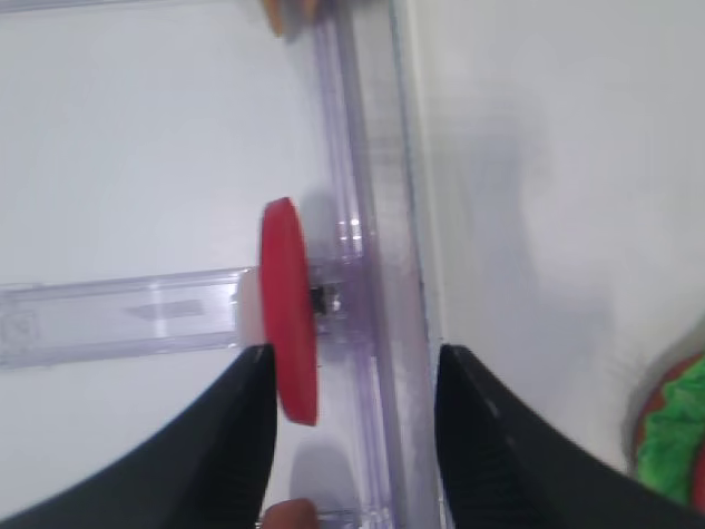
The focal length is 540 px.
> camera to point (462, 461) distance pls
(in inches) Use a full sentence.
The camera is separated from point (462, 461) by 3.9 inches.
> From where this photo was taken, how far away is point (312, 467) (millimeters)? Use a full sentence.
The distance from the camera to point (312, 467) is 252 millimeters.
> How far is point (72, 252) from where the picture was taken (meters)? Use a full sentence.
From the lens, point (72, 252) is about 0.240 meters away.
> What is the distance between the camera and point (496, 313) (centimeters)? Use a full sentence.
The camera sees point (496, 313) at a depth of 24.3 centimeters.
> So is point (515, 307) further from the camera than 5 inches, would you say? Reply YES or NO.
YES
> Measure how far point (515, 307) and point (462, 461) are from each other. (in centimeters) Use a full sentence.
The direct distance between point (515, 307) and point (462, 461) works out to 15.4 centimeters.
